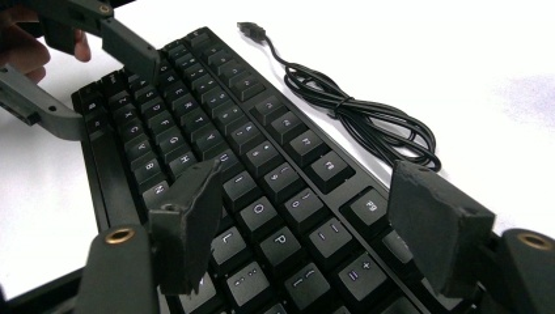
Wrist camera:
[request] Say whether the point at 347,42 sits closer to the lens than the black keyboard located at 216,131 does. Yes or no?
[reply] no
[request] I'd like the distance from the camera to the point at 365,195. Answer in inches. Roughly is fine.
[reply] 5 inches
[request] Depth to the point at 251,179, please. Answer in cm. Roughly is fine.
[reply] 14 centimetres
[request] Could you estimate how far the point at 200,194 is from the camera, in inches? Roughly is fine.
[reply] 3 inches
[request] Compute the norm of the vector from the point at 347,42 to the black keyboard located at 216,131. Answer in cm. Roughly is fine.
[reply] 14 centimetres
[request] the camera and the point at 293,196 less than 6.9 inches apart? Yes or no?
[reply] yes
